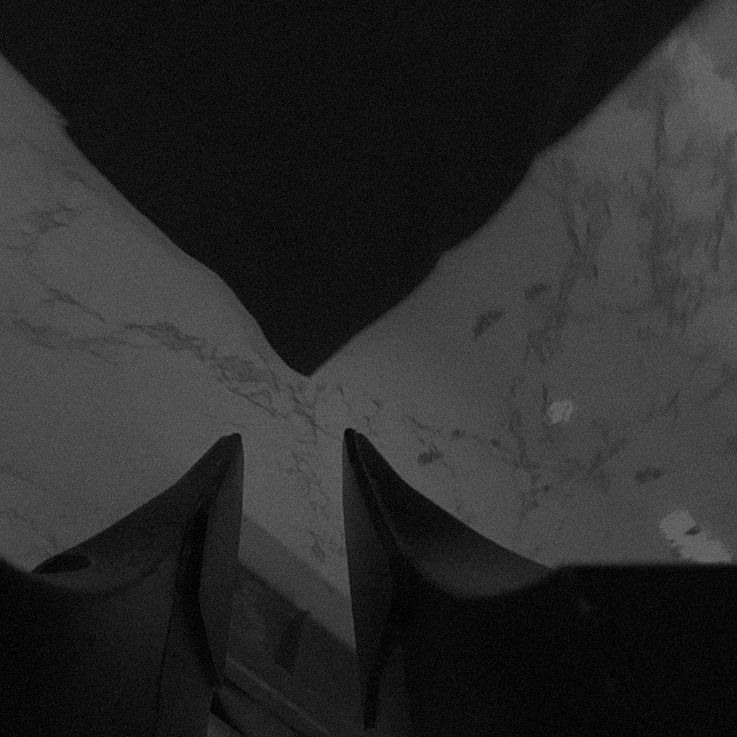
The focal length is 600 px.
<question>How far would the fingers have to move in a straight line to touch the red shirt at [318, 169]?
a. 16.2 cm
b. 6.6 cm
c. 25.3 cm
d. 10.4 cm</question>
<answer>d</answer>
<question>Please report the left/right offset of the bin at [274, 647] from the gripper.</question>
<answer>left by 0.9 cm</answer>
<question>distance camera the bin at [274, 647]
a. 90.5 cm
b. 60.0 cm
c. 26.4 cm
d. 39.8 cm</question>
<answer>c</answer>
